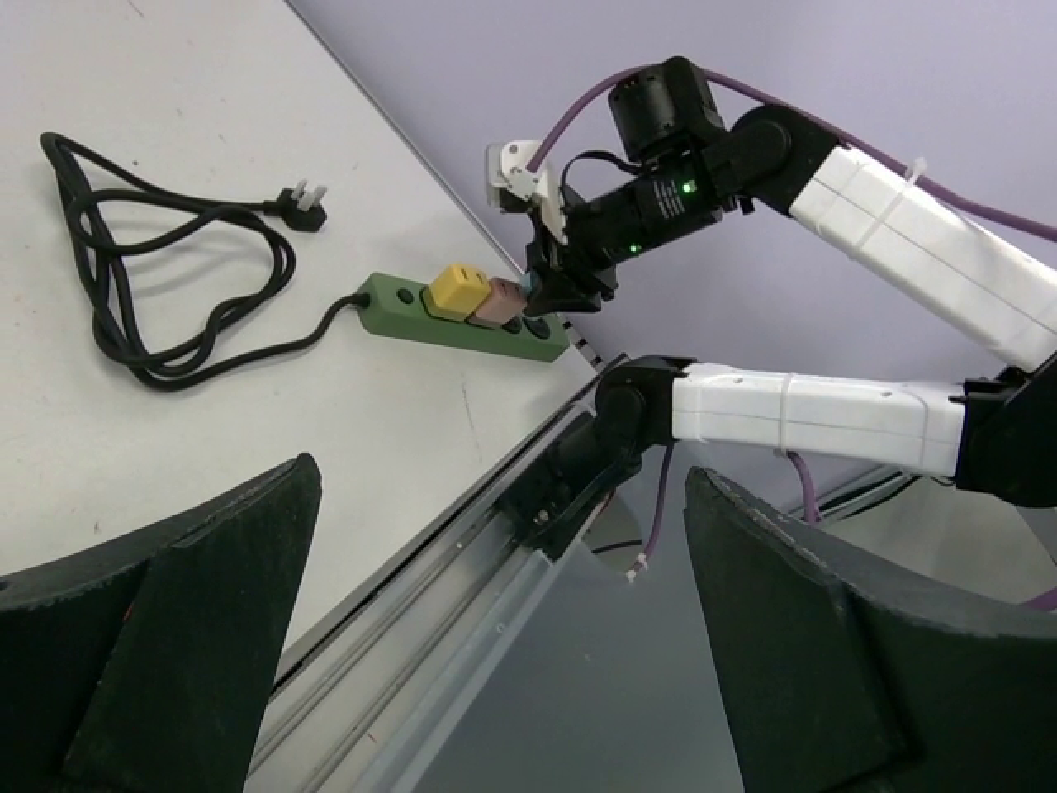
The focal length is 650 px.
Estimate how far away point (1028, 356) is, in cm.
38.3
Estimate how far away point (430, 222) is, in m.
0.718
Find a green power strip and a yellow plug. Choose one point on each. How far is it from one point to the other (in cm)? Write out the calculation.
Green power strip: at (398, 314), depth ≈ 53.7 cm
Yellow plug: at (459, 288), depth ≈ 54.1 cm
Gap across the image ≈ 5.5 cm
Depth gap = 54.1 − 53.7 = 0.4 cm
Straight-line distance = √(gap across the image² + depth gap²) = √(5.5² + 0.4²) = 5.5 cm
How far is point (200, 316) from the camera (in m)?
0.437
